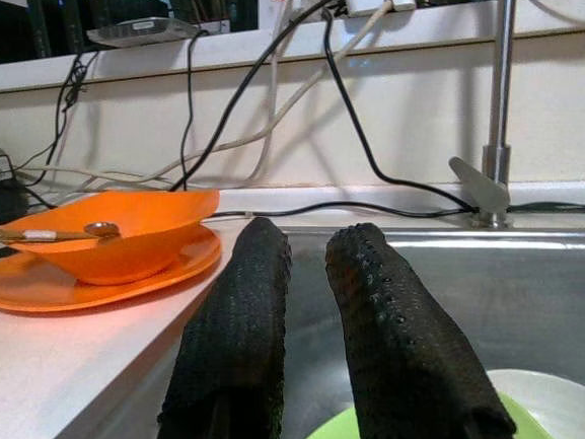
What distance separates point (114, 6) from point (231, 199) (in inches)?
13.46

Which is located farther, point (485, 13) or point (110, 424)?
point (485, 13)

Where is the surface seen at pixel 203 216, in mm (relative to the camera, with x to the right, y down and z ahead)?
(-83, -3, 376)

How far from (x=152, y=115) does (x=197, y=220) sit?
0.974 ft

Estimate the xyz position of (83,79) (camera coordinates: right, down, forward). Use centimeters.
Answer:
(-27.9, -18.7, 52.8)

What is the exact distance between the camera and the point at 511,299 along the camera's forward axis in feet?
1.40

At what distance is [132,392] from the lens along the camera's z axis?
9.01 inches

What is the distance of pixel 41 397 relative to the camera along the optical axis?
8.99 inches

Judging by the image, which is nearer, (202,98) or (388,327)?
(388,327)

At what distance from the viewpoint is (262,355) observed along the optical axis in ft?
0.20

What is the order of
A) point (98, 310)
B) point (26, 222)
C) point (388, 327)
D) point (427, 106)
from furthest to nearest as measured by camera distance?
point (427, 106)
point (26, 222)
point (98, 310)
point (388, 327)

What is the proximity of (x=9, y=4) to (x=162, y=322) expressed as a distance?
0.68 meters

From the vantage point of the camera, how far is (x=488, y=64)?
0.46 m

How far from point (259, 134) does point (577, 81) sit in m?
0.36

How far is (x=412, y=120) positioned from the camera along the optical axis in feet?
1.65

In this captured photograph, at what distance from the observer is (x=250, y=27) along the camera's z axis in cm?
55.3

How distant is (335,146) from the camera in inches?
21.14

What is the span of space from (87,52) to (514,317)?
630 millimetres

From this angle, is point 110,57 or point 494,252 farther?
point 110,57

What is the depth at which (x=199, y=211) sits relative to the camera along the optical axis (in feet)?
1.38

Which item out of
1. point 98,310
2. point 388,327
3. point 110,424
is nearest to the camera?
point 388,327

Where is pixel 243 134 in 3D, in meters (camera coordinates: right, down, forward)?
(-0.068, -0.119, 0.560)

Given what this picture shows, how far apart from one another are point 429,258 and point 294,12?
1.066ft
